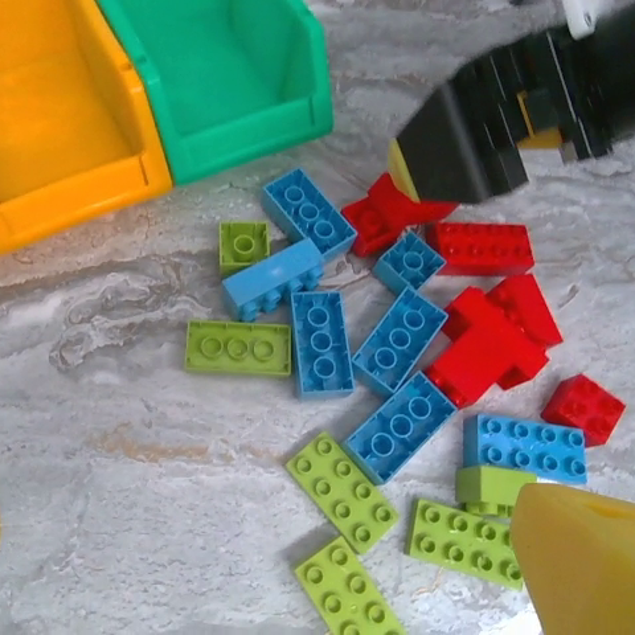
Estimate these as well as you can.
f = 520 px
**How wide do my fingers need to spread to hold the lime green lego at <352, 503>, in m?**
around 0.031m

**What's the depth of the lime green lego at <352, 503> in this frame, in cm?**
around 29.2cm

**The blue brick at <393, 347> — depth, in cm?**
around 31.4cm

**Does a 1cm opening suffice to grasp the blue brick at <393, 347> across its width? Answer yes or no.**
no

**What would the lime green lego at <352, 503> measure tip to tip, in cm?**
around 6.3cm

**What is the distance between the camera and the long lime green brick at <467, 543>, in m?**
around 0.287m

